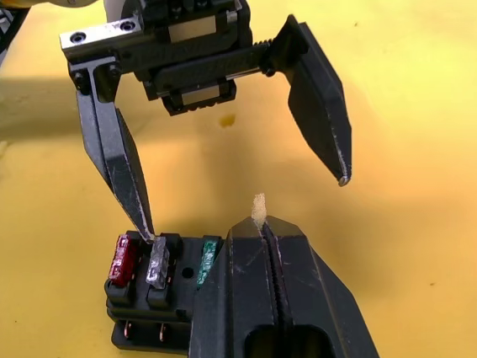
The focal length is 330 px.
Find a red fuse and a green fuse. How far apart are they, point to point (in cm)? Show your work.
Red fuse: at (121, 273), depth ≈ 12.7 cm
Green fuse: at (210, 246), depth ≈ 13.6 cm
Gap in the image plane ≈ 3.5 cm
Depth gap = 13.6 − 12.7 = 0.9 cm
Total distance = √(gap in the image plane² + depth gap²) = √(3.5² + 0.9²) = 3.6 cm
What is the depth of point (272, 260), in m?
0.074
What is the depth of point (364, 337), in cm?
6.1
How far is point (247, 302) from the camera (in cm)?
6.2
